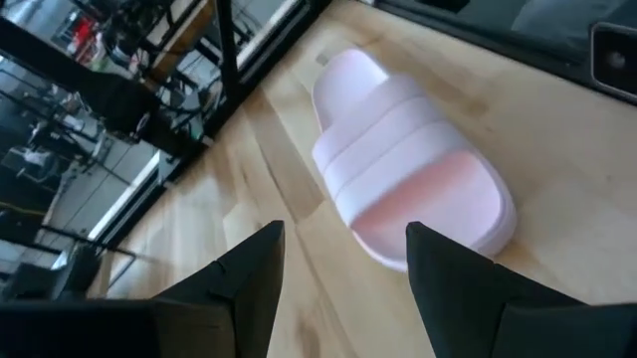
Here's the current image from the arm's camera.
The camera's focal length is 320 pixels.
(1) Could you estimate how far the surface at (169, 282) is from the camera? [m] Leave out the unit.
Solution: 0.430
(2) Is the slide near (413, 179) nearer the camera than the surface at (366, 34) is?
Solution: yes
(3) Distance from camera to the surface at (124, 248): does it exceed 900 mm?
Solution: no
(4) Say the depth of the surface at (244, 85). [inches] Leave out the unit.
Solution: 21.1
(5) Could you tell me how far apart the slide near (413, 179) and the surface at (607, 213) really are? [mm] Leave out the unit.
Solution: 100
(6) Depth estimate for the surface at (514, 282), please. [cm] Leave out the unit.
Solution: 6.3
